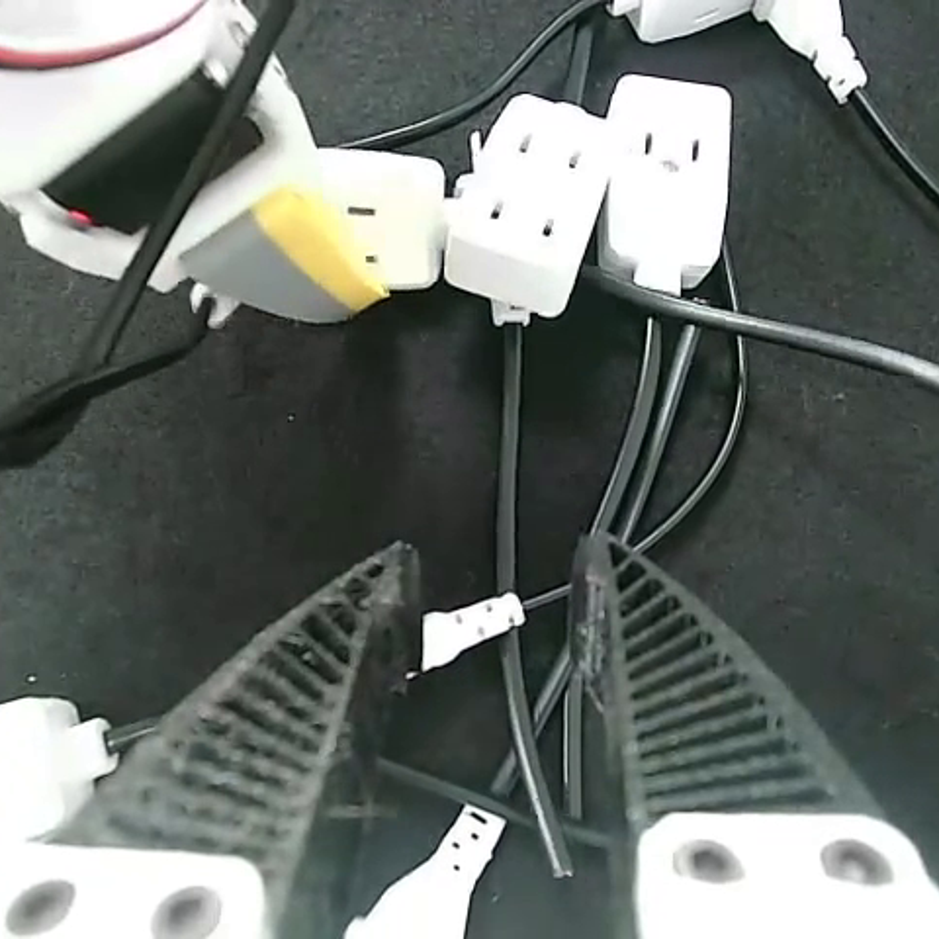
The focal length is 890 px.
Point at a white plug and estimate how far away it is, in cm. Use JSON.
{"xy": [660, 233], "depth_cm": 21.1}
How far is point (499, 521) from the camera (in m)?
0.210
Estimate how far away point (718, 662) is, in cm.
10.4
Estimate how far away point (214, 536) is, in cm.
21.0
